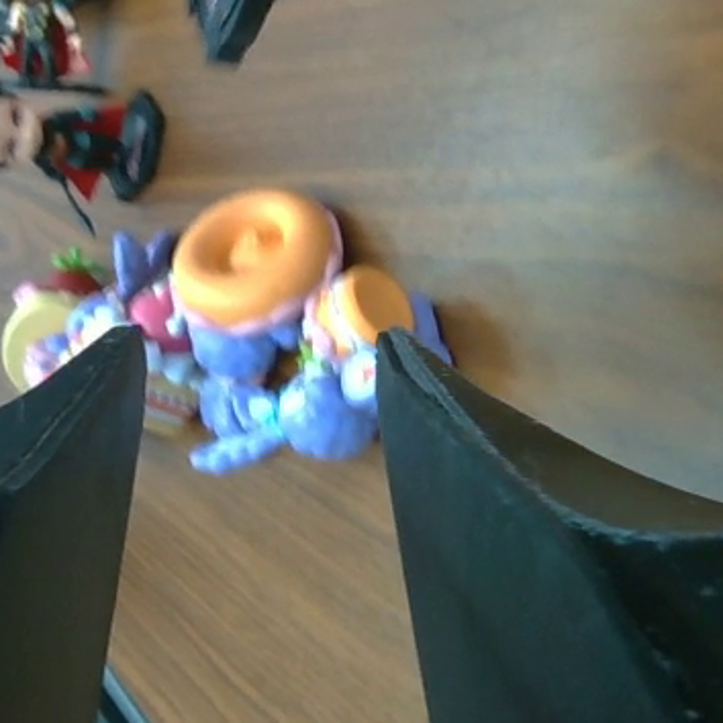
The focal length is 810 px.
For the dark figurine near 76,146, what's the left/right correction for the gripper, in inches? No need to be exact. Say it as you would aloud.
Left: four inches.
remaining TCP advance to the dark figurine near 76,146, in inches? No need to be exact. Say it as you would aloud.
Eight inches.
